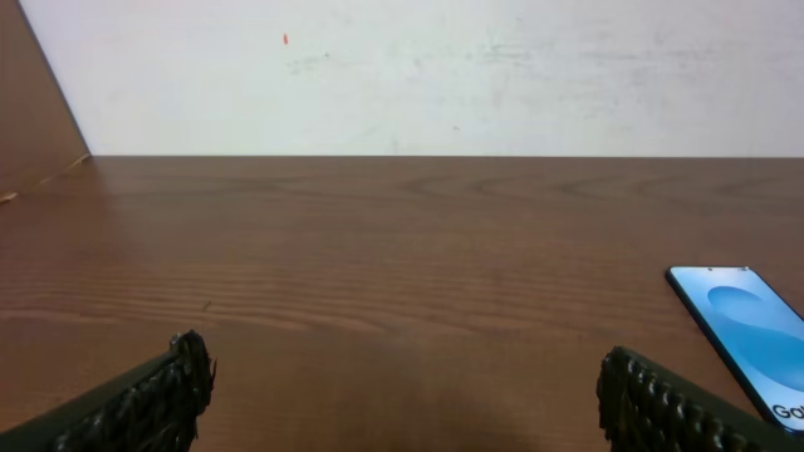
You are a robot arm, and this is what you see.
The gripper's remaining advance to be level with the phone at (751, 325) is 17.4 centimetres.
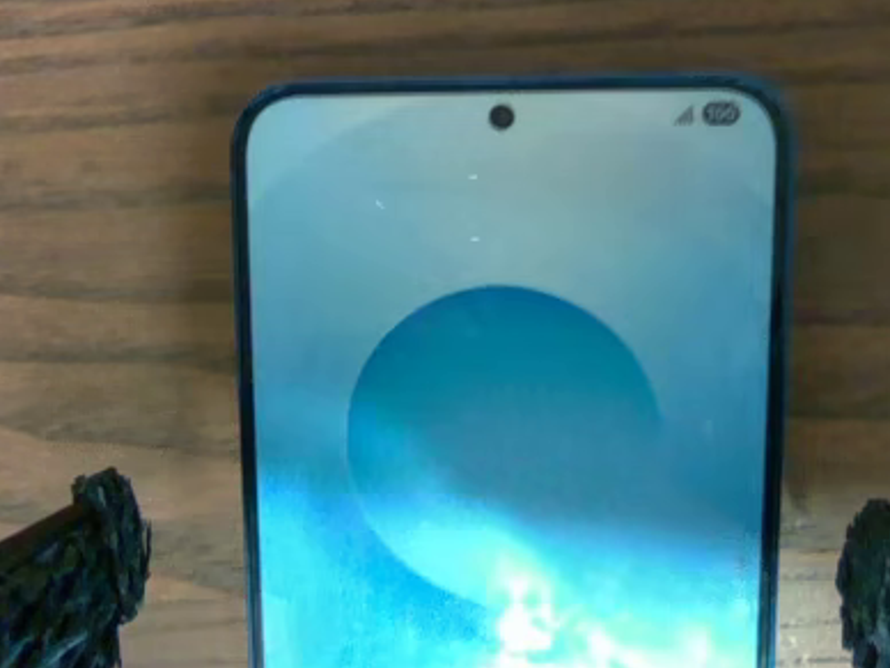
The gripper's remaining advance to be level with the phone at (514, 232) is 2.0 centimetres.
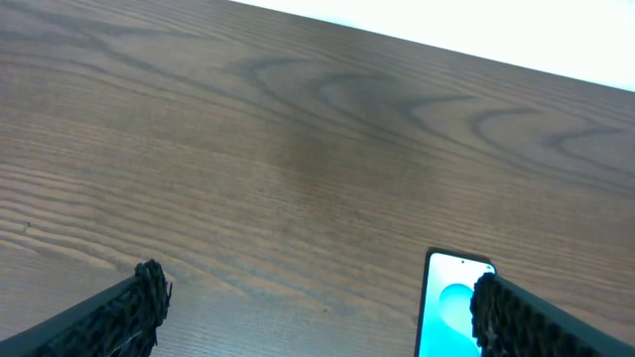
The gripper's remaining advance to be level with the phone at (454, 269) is 19.3 centimetres.
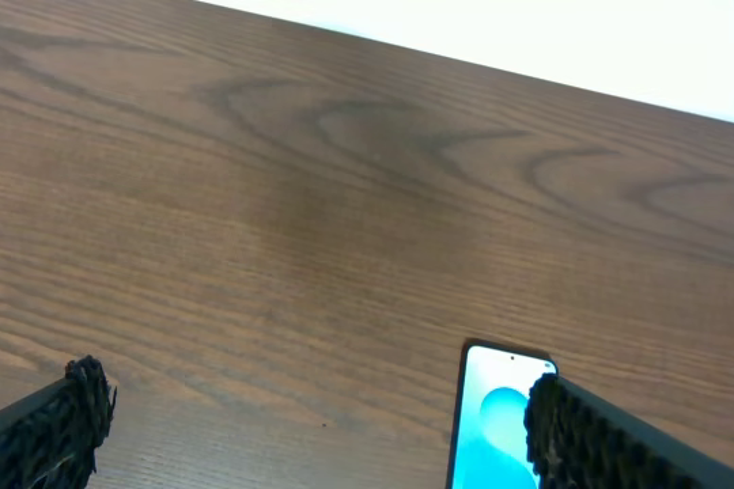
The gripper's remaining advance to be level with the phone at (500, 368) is 19.3 centimetres.
